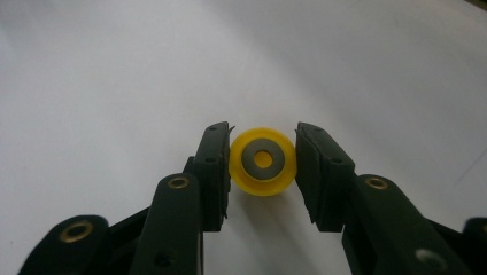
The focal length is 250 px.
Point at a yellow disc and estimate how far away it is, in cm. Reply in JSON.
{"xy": [262, 167], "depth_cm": 8.6}
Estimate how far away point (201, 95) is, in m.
0.15
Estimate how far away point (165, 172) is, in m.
0.13
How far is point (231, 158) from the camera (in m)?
0.09
